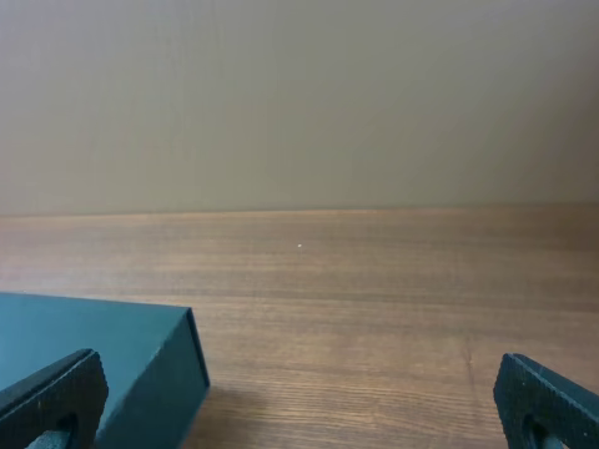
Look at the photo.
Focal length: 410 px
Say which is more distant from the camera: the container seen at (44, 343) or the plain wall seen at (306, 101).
My answer is the plain wall.
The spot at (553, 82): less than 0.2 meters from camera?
no
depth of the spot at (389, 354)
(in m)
Roughly 0.349 meters.
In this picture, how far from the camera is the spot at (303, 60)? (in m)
0.546 meters from the camera.
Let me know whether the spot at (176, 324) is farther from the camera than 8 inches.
yes
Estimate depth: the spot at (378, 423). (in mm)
The spot at (378, 423) sits about 290 millimeters away.
